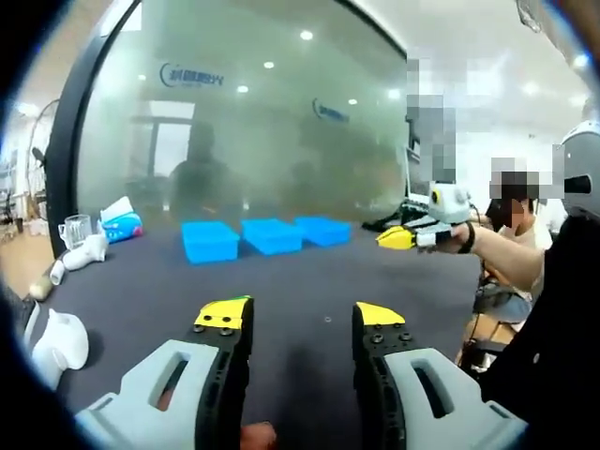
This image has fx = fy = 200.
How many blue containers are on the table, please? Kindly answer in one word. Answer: Three
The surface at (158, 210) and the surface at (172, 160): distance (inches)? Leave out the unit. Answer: 6.5
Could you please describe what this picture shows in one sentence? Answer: A gripper with yellow-tipped jaws is held over a dark table with blue containers and some white objects on it, in front of a glass wall, with people off to the right.
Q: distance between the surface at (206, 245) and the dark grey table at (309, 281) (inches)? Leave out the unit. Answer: 8.5
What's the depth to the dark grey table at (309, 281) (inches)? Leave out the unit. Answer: 13.9
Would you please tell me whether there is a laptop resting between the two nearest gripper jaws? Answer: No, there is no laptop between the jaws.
